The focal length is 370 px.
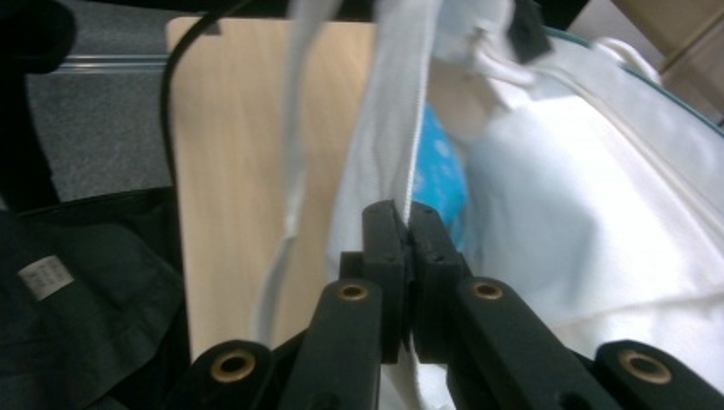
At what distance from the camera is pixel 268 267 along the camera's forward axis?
33.0cm

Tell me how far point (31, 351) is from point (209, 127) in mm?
243

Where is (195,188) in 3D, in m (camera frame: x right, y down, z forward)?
(-0.158, -0.015, 0.353)

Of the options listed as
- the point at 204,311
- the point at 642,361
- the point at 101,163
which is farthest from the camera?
the point at 101,163

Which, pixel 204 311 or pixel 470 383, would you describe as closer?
pixel 470 383

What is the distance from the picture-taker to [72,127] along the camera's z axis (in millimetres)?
1032

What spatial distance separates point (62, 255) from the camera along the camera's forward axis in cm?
35.7

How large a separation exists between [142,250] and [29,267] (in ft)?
0.29

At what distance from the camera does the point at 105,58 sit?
3.858 ft

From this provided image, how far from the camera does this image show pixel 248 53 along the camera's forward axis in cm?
46.0

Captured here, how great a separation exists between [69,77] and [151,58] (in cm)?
23.7

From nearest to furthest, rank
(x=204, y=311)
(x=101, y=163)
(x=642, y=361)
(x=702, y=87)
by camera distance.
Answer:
(x=642, y=361)
(x=204, y=311)
(x=101, y=163)
(x=702, y=87)

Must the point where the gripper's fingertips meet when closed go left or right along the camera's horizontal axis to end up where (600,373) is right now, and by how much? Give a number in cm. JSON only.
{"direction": "right", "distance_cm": 2.8}

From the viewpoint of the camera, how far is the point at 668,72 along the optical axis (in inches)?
58.37

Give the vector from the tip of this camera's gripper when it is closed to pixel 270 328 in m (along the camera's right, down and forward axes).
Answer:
(-0.083, 0.095, 0.189)

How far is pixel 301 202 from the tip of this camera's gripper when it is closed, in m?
0.26

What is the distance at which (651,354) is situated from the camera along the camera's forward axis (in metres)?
0.06

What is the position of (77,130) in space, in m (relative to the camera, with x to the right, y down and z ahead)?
(-0.793, -0.207, 1.030)

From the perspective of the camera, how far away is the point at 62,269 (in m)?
0.34

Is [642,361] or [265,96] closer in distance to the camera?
[642,361]

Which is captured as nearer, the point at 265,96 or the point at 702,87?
the point at 265,96

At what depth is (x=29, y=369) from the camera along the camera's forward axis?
28.8cm

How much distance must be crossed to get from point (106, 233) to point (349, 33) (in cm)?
39.4

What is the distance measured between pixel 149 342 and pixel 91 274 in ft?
0.29

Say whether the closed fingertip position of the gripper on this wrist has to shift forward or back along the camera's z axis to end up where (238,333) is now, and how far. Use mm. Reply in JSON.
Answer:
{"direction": "forward", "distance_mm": 185}

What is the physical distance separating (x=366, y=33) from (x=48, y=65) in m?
0.37

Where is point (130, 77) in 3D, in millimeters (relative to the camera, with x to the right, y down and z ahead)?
(-727, -400, 1162)
